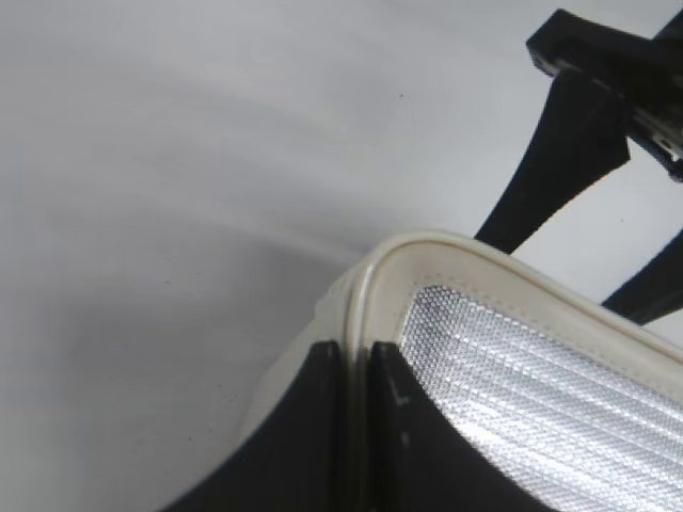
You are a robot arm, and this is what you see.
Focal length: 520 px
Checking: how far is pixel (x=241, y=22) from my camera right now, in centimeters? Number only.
31.9
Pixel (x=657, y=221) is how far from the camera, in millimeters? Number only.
341
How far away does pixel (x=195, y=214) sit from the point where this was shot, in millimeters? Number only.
269
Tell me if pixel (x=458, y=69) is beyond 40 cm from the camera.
no
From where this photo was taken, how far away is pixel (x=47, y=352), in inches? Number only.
9.1
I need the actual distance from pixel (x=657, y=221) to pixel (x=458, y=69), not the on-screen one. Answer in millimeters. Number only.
162
